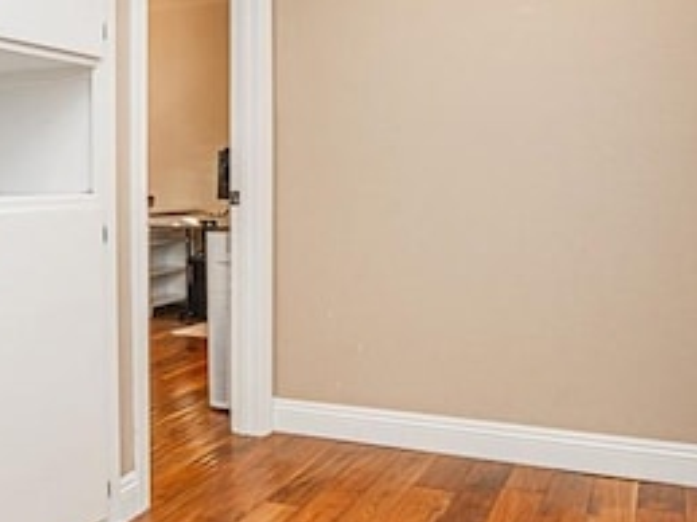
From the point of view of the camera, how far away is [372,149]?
323 cm

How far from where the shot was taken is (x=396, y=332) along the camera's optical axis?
3.26 metres

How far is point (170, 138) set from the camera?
6.11 metres

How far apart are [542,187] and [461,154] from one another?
1.00 feet

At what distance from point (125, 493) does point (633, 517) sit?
59.6 inches

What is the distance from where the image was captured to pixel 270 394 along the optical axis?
3.40m

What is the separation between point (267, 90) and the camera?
3288 millimetres

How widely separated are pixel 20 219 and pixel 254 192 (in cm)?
142

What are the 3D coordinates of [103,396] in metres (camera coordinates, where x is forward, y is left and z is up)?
(2.31, 0.70, -0.38)

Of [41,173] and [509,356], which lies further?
[509,356]

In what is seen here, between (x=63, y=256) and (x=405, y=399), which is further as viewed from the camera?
(x=405, y=399)

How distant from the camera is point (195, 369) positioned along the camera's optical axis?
4.39 metres

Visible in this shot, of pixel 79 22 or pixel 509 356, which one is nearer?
pixel 79 22

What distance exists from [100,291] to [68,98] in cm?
57

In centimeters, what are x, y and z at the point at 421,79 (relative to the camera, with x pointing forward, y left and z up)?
(314, -26, 70)

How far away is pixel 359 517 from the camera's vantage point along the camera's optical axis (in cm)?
257

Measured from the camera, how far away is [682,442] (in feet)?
9.76

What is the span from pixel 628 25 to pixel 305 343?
167cm

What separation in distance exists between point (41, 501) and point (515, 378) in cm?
173

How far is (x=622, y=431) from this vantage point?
3034 millimetres

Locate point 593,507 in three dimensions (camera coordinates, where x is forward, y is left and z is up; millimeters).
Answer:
(2757, -727, -742)
